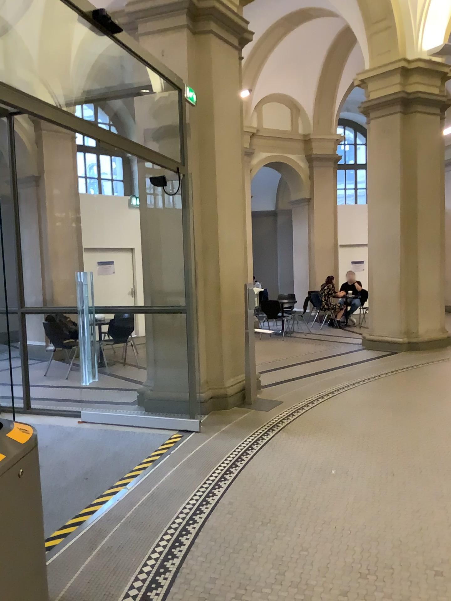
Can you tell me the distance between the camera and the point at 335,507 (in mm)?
3135

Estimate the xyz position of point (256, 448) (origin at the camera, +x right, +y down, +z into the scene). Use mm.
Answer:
(247, 1249, 4164)

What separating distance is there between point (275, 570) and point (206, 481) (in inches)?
43.3

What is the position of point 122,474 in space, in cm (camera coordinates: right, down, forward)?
(-78, 132, 375)

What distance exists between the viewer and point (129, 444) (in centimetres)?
436

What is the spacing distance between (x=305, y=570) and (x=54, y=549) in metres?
1.37

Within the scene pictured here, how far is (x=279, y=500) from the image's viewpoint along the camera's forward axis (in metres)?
3.25

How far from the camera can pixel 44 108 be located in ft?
9.21

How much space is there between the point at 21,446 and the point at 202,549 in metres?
1.50

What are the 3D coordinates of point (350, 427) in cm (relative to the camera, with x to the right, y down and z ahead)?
(113, 118, 457)

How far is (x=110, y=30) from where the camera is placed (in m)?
3.48

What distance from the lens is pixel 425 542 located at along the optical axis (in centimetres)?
272

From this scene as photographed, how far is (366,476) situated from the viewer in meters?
3.55

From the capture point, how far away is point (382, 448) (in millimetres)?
4051

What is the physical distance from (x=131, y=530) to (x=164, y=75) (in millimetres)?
3702

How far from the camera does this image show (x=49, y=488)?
3523mm
